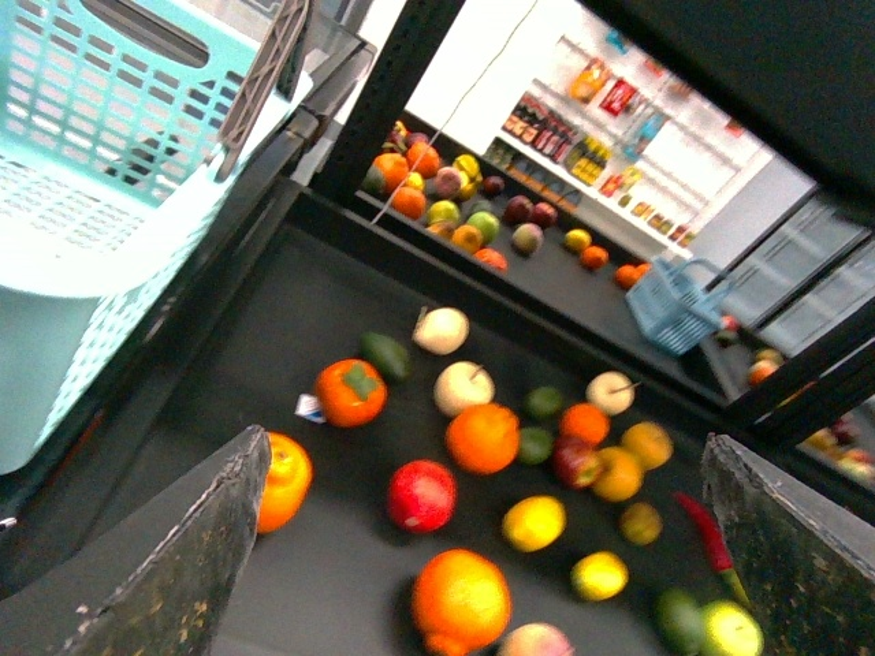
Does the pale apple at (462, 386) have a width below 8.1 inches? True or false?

true

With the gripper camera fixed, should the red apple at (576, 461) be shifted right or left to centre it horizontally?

left

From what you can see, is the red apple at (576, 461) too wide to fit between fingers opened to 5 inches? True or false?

false

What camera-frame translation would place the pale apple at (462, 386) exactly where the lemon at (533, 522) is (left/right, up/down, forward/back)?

right by 3.3 inches, down by 6.4 inches, back by 4.3 inches

